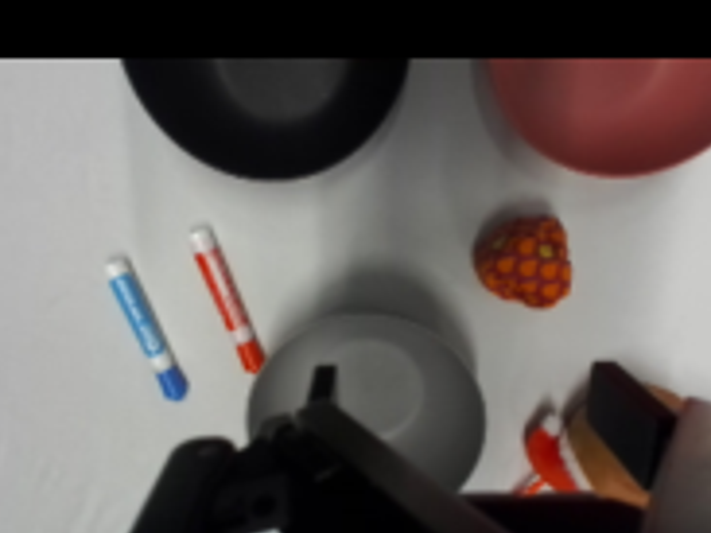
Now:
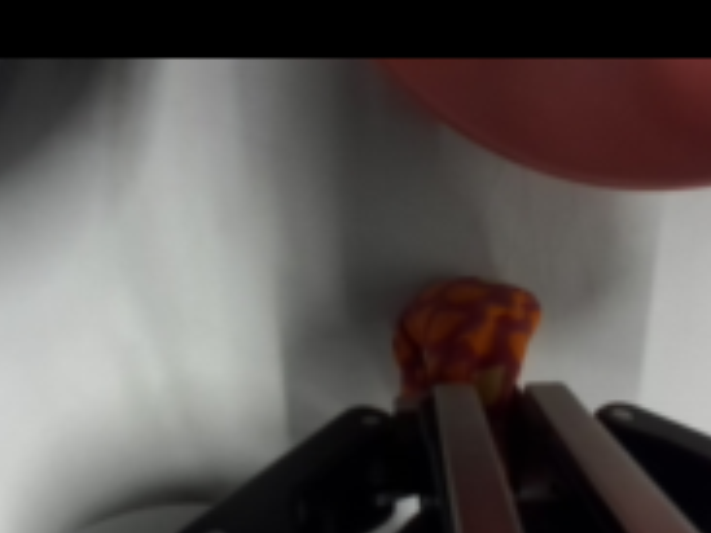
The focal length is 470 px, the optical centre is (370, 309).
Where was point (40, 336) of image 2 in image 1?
[315, 224]
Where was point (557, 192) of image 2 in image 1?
[565, 180]
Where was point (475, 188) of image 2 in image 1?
[527, 174]
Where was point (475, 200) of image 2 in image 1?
[527, 180]
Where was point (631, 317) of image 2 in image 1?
[594, 244]
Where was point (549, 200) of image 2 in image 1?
[561, 183]
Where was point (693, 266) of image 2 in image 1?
[625, 222]
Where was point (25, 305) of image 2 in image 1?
[311, 208]
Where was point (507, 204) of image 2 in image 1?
[541, 183]
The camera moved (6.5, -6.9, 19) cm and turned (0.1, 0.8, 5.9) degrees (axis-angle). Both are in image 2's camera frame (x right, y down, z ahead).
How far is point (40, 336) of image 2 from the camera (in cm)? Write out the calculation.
In image 1: (315, 224)
Lens distortion: small
Without the rotation = (315, 224) rotated by (-0.1, -0.8, -5.9) degrees = (300, 231)
Parallax in x = 300 − 40 = 260 px
Pixels from centre = 300 − 370 = -70 px
Depth = (focal length × move right − pixels from centre × move ahead) ÷ parallax = (470 × 6.5 − (-70) × 19) ÷ 260 = (3055 − (-1330)) ÷ 260 = 4385 ÷ 260 = 16.9 cm
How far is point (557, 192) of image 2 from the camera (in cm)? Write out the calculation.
In image 1: (565, 180)
Lens distortion: small
Without the rotation = (565, 180) rotated by (-0.1, -0.8, -5.9) degrees = (543, 163)
Parallax in y = 163 − 192 = -29 px
Pixels from centre = 163 − 309 = -146 px
Depth = (focal length × move down − pixels from centre × move ahead) ÷ parallax = (470 × (-6.9) − (-146) × 19) ÷ (-29) = (-3243 − (-2774)) ÷ (-29) = -469 ÷ (-29) = 16.2 cm
